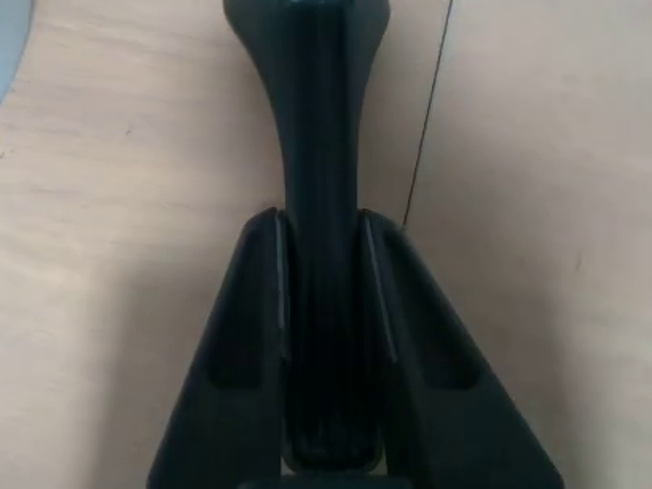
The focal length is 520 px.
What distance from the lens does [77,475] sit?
0.14 metres

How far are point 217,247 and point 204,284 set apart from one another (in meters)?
0.01

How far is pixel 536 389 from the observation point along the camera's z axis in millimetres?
163

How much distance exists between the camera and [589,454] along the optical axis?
159 millimetres

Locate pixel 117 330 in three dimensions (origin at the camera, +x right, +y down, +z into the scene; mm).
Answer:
(-64, 26, 155)

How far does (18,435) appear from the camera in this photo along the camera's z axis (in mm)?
145

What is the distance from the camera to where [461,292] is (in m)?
0.17

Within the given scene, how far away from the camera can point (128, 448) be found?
5.80 inches

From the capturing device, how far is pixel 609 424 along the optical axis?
16.1cm

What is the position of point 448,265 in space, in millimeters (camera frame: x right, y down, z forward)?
(39, 7, 171)

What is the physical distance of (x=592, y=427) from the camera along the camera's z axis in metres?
0.16

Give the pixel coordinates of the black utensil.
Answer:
(318, 134)
